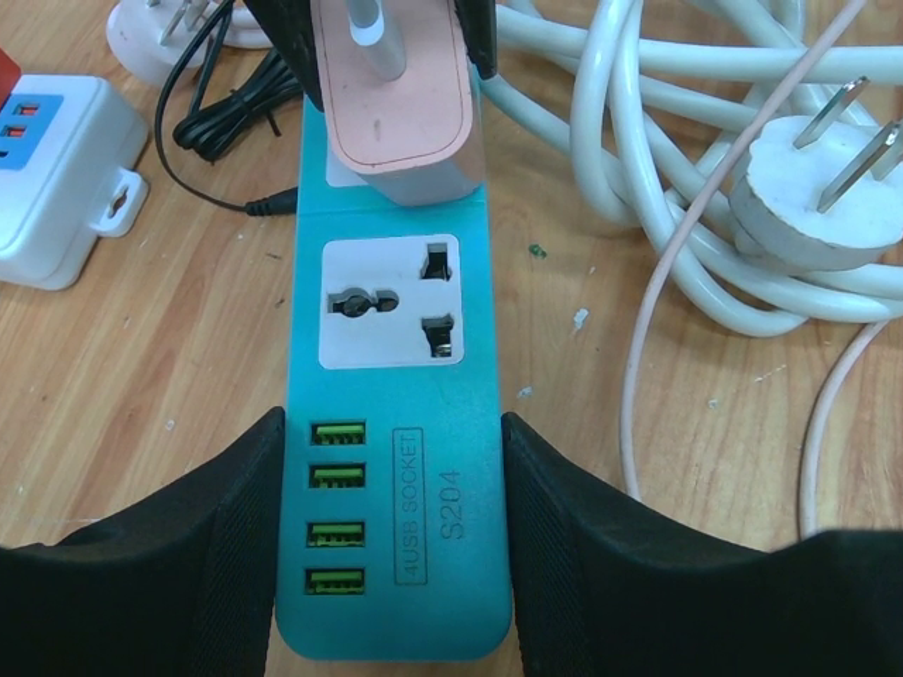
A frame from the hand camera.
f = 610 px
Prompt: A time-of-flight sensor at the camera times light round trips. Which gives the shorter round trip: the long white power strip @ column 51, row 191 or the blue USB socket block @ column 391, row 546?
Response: the blue USB socket block

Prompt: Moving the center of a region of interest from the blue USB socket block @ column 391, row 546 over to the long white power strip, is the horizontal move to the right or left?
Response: left

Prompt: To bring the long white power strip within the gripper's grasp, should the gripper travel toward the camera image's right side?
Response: no

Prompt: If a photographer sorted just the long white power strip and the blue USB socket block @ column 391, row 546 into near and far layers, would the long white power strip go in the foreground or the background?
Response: the background

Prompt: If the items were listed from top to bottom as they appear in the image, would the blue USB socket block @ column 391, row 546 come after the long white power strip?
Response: yes

